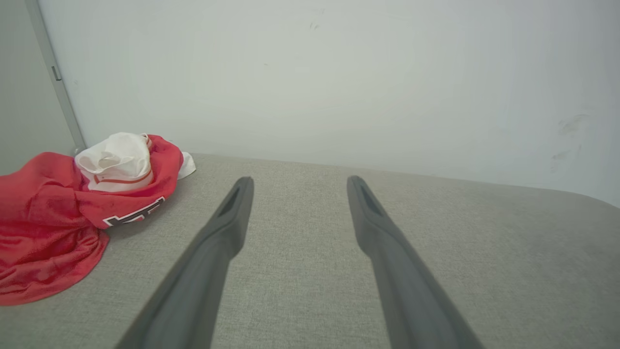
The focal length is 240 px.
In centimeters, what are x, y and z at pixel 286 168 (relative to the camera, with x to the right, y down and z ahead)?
(-4.2, 0.4, 45.6)

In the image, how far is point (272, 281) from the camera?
0.766 feet

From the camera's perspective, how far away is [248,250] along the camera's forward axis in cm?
26.3

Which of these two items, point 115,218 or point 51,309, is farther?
point 115,218

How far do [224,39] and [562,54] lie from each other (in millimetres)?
821

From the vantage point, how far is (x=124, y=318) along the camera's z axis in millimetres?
191

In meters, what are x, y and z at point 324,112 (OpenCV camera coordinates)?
(0.043, -0.144, 0.629)

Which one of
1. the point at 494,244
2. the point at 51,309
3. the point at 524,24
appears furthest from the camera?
the point at 524,24

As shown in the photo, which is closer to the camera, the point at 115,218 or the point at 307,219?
the point at 115,218

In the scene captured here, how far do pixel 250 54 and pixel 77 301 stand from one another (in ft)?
1.787

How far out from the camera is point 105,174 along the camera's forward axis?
0.872ft

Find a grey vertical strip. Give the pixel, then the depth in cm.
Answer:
[56, 77], 58.3 cm

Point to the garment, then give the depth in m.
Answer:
(49, 227), 0.215 m

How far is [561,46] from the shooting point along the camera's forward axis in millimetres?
530

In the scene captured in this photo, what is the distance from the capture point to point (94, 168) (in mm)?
262

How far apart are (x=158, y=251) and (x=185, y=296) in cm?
24.2

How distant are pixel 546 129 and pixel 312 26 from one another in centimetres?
69.2

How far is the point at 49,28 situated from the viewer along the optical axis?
1.787 ft

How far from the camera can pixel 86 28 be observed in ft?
1.791
